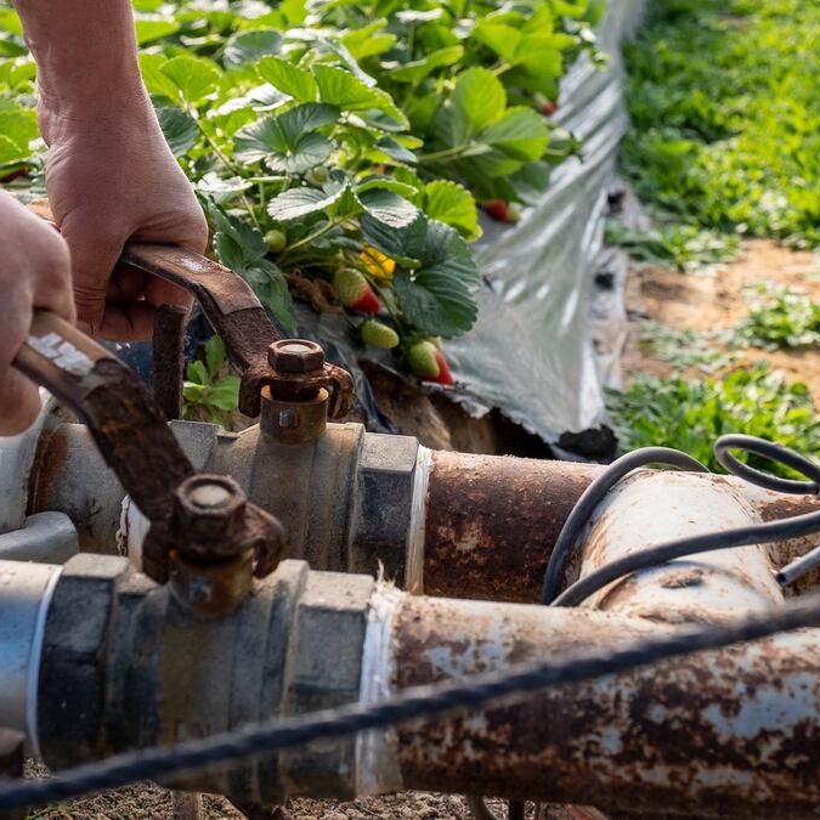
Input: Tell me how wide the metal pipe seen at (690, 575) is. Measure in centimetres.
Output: ~5.5 cm.
